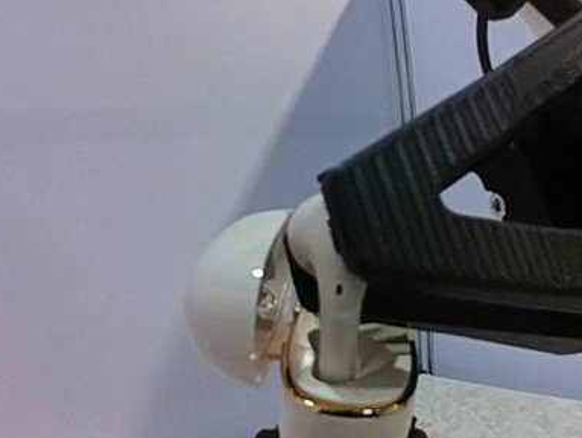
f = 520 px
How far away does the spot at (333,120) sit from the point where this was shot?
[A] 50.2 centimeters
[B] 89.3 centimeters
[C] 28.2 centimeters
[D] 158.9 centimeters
B
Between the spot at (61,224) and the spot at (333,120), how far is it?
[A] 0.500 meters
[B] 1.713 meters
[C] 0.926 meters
A
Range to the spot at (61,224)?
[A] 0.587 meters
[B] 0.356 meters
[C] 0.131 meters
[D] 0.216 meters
A
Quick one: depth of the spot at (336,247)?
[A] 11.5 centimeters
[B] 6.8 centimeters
B
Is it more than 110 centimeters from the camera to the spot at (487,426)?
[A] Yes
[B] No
B
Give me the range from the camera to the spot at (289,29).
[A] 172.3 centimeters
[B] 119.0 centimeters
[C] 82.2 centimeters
C
